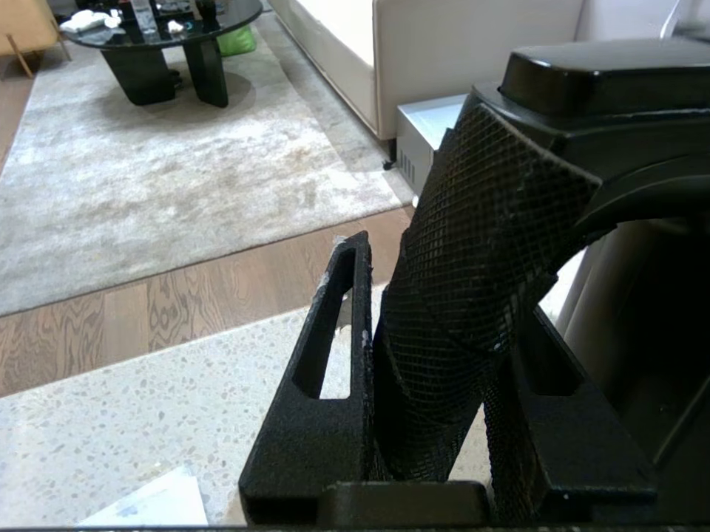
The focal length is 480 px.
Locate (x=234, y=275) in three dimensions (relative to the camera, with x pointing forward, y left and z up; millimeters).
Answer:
(1601, 398, -31)

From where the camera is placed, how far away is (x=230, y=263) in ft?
5.40

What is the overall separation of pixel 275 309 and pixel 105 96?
2.06 m

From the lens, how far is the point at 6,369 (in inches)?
54.22

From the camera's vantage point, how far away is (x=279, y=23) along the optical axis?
3.51m

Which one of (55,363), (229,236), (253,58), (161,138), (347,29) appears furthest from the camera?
(253,58)

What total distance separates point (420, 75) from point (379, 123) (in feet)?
0.75

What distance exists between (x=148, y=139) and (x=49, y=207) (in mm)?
585

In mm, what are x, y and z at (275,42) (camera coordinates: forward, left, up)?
(3267, 537, 1517)

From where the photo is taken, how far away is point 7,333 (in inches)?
58.26

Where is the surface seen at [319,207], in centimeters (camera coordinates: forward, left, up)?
(186.7, 13.8, 22.8)

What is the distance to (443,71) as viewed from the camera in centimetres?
174.3

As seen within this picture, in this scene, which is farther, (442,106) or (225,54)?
(225,54)

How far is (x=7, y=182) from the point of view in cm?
214.3

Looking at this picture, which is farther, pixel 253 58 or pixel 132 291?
pixel 253 58

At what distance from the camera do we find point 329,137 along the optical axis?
227.5cm

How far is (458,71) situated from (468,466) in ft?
5.73

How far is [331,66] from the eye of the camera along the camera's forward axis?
7.483 feet

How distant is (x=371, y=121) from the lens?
1902mm

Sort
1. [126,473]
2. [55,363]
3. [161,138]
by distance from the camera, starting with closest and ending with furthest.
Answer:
[126,473]
[55,363]
[161,138]

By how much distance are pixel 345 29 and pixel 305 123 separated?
50.8cm

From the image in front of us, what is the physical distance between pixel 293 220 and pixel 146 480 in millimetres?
1615

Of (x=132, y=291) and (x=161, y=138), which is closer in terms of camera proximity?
(x=132, y=291)
